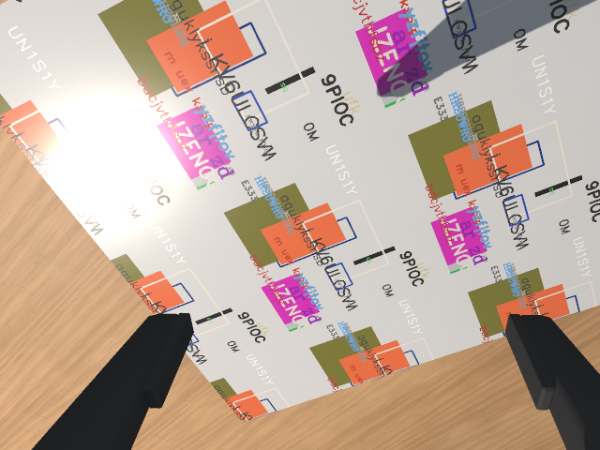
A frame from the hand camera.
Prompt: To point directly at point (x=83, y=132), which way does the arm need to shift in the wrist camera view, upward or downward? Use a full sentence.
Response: In my own camera frame, to point at point (x=83, y=132) I have to go up.

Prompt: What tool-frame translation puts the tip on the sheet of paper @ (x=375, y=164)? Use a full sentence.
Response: Your fingertips get to the sheet of paper @ (x=375, y=164) if you move the hand 1.0 centimeters to the right, 0.2 centimeters up and 8.8 centimeters forward.

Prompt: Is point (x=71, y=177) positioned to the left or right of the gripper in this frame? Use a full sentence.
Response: To line up with point (x=71, y=177), the gripper must shift left.

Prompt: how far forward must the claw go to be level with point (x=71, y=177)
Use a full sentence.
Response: Only counting the approach direction, point (x=71, y=177) is forward of the fingertip plane by 8.5 centimeters.

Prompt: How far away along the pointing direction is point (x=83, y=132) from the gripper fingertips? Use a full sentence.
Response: Only counting the approach direction, point (x=83, y=132) is forward of the fingertip plane by 8.6 centimeters.

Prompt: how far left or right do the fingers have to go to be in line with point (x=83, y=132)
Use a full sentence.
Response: The side-to-side move that centers the gripper on point (x=83, y=132) is 10.0 centimeters to the left.

